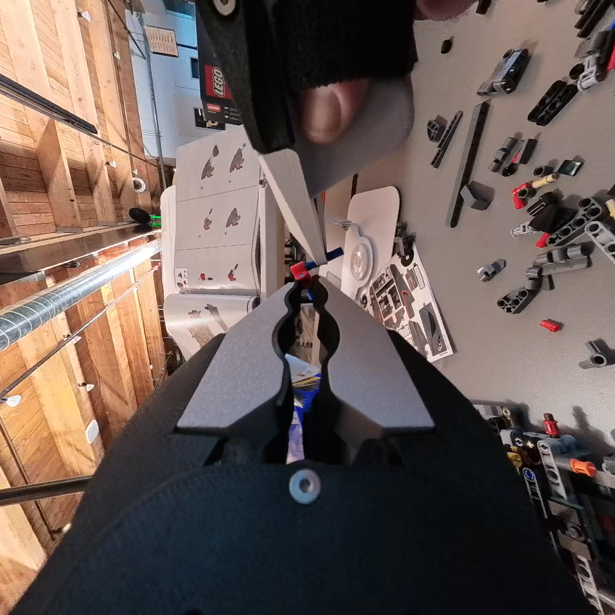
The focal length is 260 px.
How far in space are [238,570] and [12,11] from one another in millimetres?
5562

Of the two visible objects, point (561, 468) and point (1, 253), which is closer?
point (561, 468)

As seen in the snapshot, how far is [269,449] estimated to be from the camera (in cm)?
25.5

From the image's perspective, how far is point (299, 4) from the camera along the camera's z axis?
6.6 centimetres

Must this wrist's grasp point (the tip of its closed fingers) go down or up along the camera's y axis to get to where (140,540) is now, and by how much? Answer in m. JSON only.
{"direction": "down", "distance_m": 0.054}

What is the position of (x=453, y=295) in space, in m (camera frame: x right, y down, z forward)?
(0.149, -0.013, 0.263)

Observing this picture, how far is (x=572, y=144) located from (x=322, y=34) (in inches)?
7.83

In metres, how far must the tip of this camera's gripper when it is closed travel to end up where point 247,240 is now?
0.235

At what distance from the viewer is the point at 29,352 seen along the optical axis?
9.889 ft

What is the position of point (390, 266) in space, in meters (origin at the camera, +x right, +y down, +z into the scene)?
(0.118, -0.059, 0.366)

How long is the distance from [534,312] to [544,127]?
13.2 cm

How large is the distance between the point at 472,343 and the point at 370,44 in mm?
246

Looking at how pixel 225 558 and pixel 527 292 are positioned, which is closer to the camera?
pixel 225 558

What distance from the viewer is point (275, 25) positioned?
0.072 metres

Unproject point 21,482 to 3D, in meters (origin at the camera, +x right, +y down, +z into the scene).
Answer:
(-3.321, 2.031, 2.994)

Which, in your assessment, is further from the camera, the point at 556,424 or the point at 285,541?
the point at 556,424

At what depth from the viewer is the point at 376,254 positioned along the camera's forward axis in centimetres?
40.2

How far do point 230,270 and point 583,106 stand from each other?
366 millimetres

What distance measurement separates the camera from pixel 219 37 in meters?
0.070

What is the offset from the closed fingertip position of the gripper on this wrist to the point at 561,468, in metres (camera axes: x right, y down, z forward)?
(0.155, 0.113, 0.006)

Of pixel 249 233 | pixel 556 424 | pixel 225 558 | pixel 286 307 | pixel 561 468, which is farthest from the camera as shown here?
pixel 249 233

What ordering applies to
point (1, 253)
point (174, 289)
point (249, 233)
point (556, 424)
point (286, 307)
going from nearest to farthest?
point (286, 307)
point (556, 424)
point (249, 233)
point (174, 289)
point (1, 253)

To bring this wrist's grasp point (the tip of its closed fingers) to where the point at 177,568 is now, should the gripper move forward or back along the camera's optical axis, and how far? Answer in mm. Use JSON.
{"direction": "back", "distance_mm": 112}

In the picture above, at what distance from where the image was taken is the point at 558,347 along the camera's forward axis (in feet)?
0.585

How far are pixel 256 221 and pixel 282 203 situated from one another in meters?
0.254

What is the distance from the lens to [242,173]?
0.369m

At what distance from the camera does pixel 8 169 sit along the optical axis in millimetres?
2943
